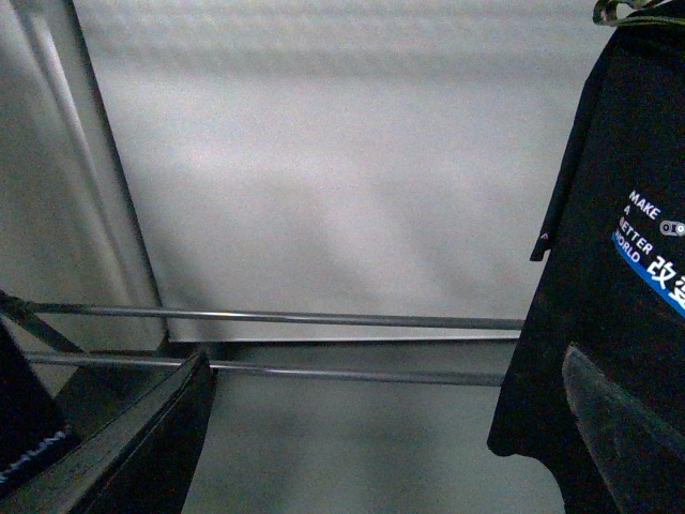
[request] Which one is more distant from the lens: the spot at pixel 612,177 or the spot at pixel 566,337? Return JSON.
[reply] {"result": "spot at pixel 566,337"}
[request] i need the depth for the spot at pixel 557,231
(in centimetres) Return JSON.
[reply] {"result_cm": 61.4}
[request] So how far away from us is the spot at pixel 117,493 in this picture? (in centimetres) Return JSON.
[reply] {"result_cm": 6.6}
